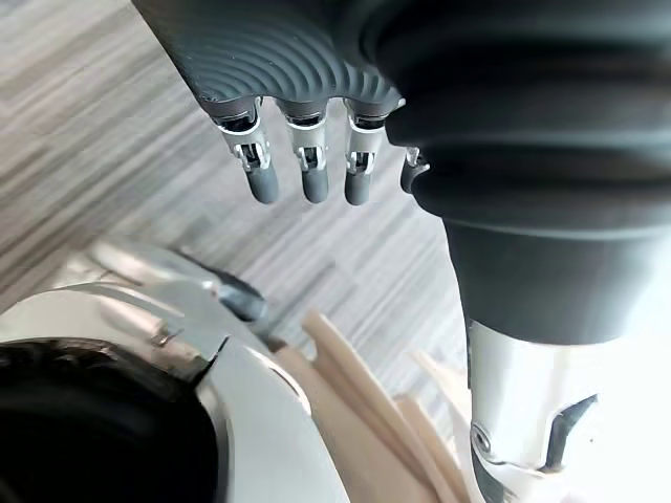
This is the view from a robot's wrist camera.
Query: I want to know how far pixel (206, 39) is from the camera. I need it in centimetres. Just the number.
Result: 7.1
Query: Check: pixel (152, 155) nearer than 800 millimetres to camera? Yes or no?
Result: Yes
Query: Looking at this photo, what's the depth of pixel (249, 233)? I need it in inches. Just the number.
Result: 22.4
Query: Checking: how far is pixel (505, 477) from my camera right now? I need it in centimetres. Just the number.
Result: 8.3
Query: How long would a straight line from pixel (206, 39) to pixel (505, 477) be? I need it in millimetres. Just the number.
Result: 130
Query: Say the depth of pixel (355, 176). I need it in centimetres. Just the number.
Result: 17.4
